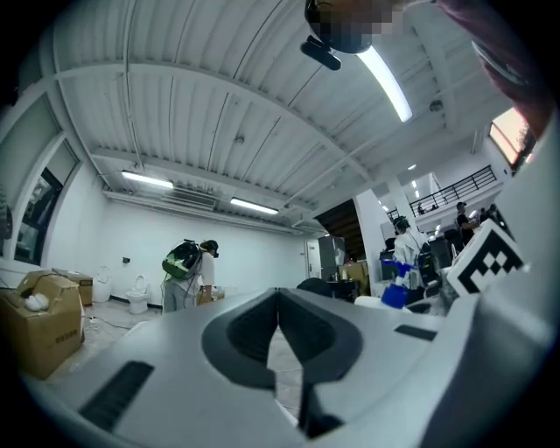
proximity winner the spot at column 359, row 183 vs the spot at column 206, row 205: spot at column 359, row 183
the spot at column 239, row 281 depth (from camera) (feet): 11
lens-to-spot at column 283, row 112 distance (feet): 4
distance from camera to the spot at column 384, row 267 (feet): 7
true distance the spot at column 283, row 112 to the spot at column 292, row 177 (feet): 5
the spot at column 209, row 171 z-depth (feet): 7
depth reading for the spot at column 292, row 177 (feet): 8
